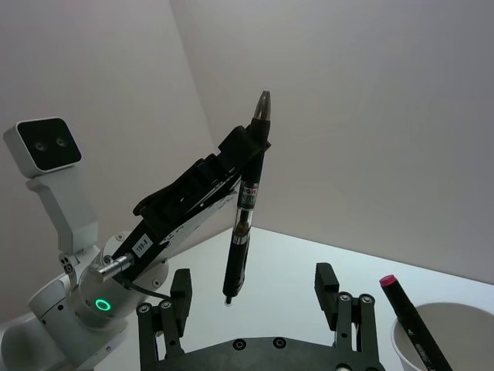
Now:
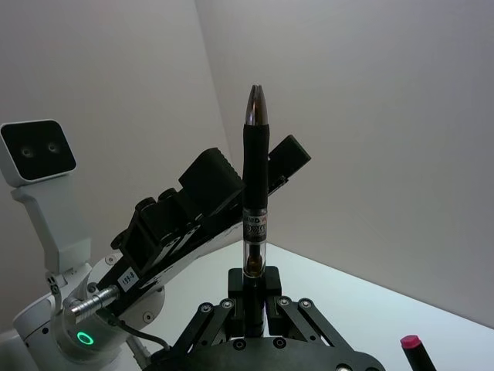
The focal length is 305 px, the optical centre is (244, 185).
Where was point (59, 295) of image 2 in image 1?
[74, 273]
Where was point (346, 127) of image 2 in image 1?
[320, 115]
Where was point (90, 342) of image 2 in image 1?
[107, 307]
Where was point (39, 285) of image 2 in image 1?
[37, 287]
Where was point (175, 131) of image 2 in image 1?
[159, 130]
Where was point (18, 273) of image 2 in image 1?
[15, 277]
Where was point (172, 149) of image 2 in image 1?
[157, 147]
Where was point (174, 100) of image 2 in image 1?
[156, 100]
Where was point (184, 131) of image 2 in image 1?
[168, 130]
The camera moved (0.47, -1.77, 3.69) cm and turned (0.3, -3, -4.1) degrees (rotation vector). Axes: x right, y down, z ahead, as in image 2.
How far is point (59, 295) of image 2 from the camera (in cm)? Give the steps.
Match in image 1: (74, 273)
Lens distortion: small
Without the rotation = (74, 273) rotated by (-0.3, 3, 4.1) degrees = (88, 261)
Disparity in y = 261 - 295 = -34 px
Pixels from centre = 261 - 185 = 76 px
Depth = (focal length * move down - pixels from centre * move ahead) / disparity = (305 * (-1.77) - 76 * 3.69) / (-34) = (-539.85 - 280.44) / (-34) = -820.29 / (-34) = 24.1 cm
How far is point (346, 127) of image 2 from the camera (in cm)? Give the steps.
Match in image 1: (320, 115)
Lens distortion: small
Without the rotation = (320, 115) rotated by (-0.3, 3, 4.1) degrees = (342, 122)
Disparity in y = 122 - 127 = -5 px, too small to triangulate
Depth by eye ≈ 50.7 cm
